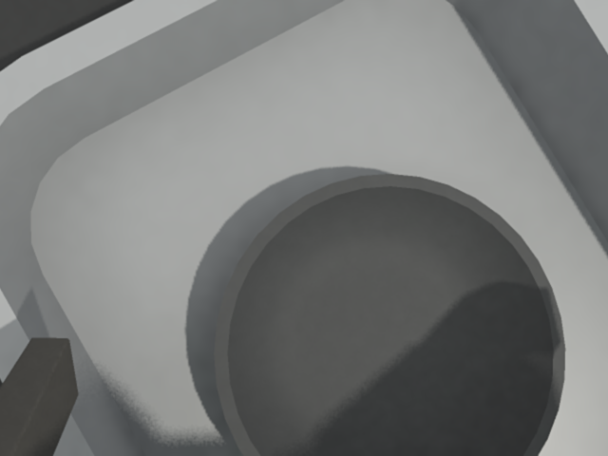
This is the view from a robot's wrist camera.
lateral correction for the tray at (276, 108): Left
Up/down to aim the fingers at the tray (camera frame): Up
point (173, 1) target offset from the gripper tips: Left 4.0 cm, up 5.4 cm, forward 4.9 cm
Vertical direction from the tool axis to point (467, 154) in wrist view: Up
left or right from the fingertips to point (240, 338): Left
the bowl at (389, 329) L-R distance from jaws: Right 0.9 cm
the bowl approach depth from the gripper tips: 4.4 cm
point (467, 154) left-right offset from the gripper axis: Right 3.2 cm
